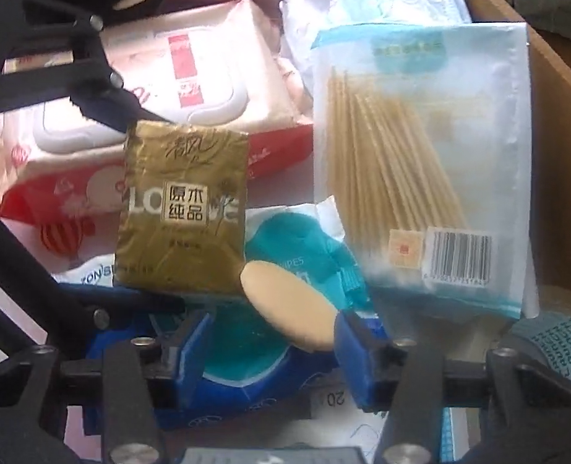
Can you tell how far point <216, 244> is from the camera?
18.4 centimetres
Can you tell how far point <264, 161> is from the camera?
25.1 centimetres
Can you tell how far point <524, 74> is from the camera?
17.5 centimetres
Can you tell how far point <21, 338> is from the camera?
12.3 centimetres
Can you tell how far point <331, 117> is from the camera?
23.6 centimetres
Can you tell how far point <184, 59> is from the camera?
24.6 centimetres
